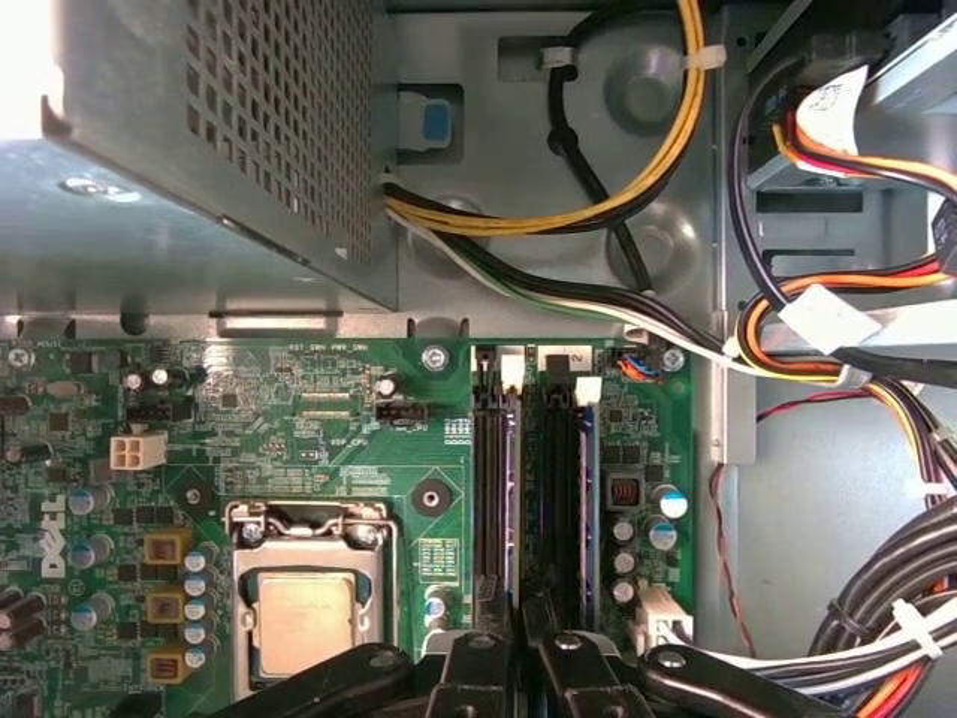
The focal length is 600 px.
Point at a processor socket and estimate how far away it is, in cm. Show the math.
Pixel: (314, 597)
Edges: (232, 601), (396, 592)
Size in pixels = √((396 - 232)² + (601 - 592)²) = 164 px
Physical size ≈ 5.0 cm
Depth = focal length · physical size / size in pixels = 600 · 5.0 / 164 = 18.3 cm
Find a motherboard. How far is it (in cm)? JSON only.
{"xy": [231, 512], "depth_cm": 18.2}
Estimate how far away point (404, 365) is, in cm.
18.4
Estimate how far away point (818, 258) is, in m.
0.184
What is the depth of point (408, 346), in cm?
18.4
